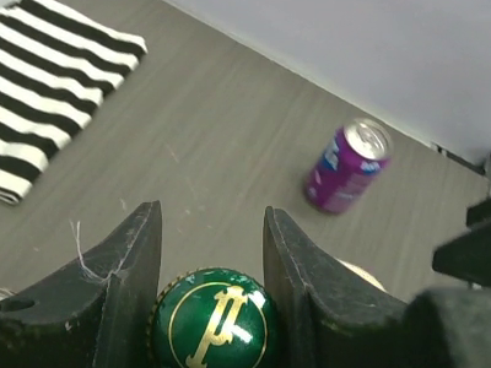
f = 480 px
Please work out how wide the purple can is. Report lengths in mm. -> 60
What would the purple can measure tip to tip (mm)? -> 120
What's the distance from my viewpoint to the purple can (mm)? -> 498
